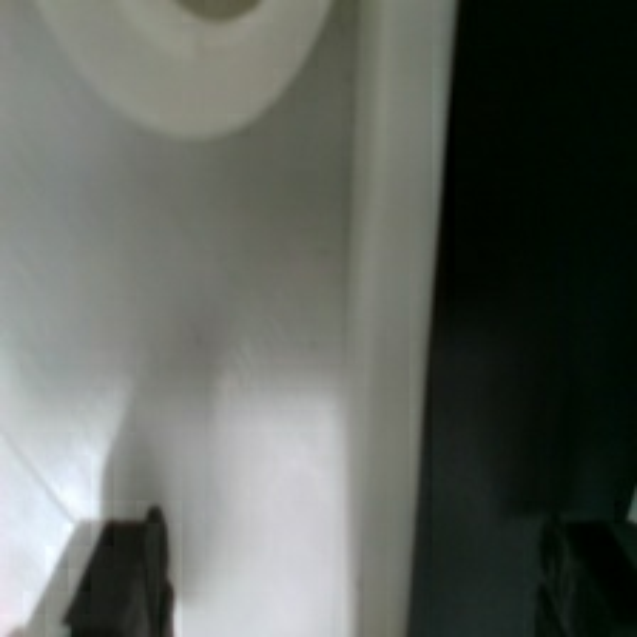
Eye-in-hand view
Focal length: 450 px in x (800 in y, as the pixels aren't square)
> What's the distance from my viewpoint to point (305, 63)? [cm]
7.2 cm.
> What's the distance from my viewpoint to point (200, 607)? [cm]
9.4 cm.
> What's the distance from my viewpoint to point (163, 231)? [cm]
7.7 cm.
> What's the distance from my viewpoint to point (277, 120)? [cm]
7.4 cm.
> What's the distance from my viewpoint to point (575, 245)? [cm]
8.0 cm.
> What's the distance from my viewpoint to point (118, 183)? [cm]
7.5 cm.
